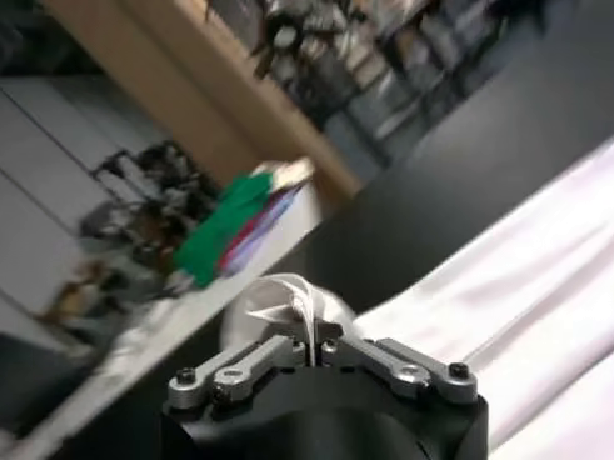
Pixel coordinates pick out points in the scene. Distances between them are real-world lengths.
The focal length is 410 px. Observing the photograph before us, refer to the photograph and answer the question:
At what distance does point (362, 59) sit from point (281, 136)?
201.68 inches

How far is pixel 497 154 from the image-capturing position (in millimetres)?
425

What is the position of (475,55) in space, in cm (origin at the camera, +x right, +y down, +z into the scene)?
(139.2, -143.8, 342.7)

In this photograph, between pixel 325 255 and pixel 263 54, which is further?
pixel 263 54

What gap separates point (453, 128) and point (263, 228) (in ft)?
1.385

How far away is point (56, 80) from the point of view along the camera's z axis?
17.069ft

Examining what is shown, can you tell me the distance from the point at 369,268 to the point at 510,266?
0.162m

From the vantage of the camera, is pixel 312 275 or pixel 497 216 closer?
pixel 497 216

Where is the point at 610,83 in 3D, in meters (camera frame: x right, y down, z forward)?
(0.272, -0.132, 0.375)

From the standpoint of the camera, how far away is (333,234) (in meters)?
0.578

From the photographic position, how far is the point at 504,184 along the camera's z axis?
0.378 m

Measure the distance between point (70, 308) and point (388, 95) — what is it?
3.529m

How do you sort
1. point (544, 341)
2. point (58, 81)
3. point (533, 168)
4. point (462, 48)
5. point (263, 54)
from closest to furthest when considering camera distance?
point (544, 341)
point (533, 168)
point (263, 54)
point (462, 48)
point (58, 81)

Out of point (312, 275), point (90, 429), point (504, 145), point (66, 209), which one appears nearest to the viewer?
point (504, 145)

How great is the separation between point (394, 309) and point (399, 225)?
13.4 cm

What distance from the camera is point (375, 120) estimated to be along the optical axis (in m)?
4.178

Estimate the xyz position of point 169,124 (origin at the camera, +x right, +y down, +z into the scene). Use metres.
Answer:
(-0.513, -0.392, 1.511)

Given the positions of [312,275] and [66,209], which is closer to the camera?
[312,275]

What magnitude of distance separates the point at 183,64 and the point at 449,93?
8.035 ft

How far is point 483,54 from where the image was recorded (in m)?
3.312

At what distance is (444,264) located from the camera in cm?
35.4

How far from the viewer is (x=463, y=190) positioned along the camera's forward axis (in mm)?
420

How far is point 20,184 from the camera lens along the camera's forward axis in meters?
4.145
